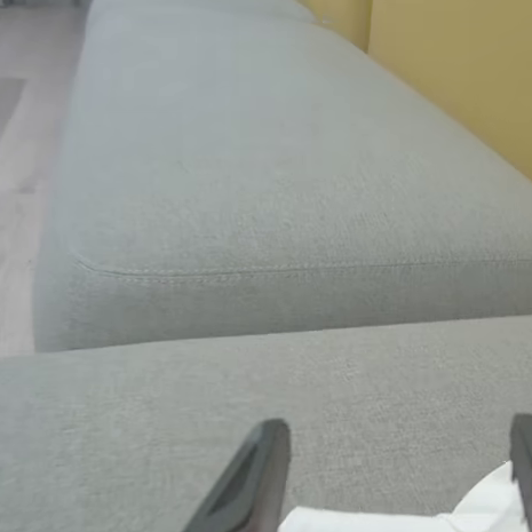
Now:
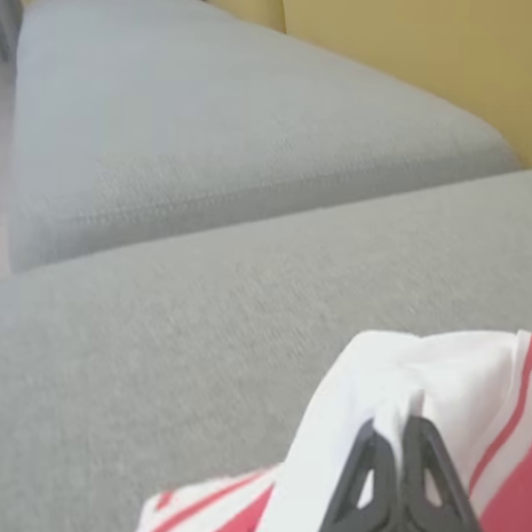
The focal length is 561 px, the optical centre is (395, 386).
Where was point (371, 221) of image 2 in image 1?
[456, 390]
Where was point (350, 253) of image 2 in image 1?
[432, 448]
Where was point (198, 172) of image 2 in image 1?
[259, 239]
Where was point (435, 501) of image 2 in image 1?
moved
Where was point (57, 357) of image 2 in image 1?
out of view
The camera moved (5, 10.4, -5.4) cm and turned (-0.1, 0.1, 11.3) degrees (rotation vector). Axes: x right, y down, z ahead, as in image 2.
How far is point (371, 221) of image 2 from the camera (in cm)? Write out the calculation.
Same point in image 1: (456, 390)
Lens distortion: small
With the camera's turn undone = (456, 390) rotated by (0.1, -0.1, -11.3) degrees = (455, 377)
Parallax in y = 377 - 221 = 156 px
Pixels from centre = 377 - 386 = -9 px
Depth = (focal length * move down - pixels from centre * move ahead) / parallax = (561 * 10.4 - (-9) * (-5.4)) / 156 = (5834.4 - 48.6) / 156 = 5785.8 / 156 = 37.1 cm
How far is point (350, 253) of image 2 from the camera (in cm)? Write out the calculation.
Same point in image 1: (432, 448)
Lens distortion: small
With the camera's turn undone = (432, 448) rotated by (0.1, -0.1, -11.3) degrees = (442, 439)
Parallax in y = 439 - 253 = 186 px
Pixels from centre = 439 - 386 = 53 px
Depth = (focal length * move down - pixels from centre * move ahead) / parallax = (561 * 10.4 - 53 * (-5.4)) / 186 = (5834.4 - (-286.2)) / 186 = 6120.6 / 186 = 32.9 cm
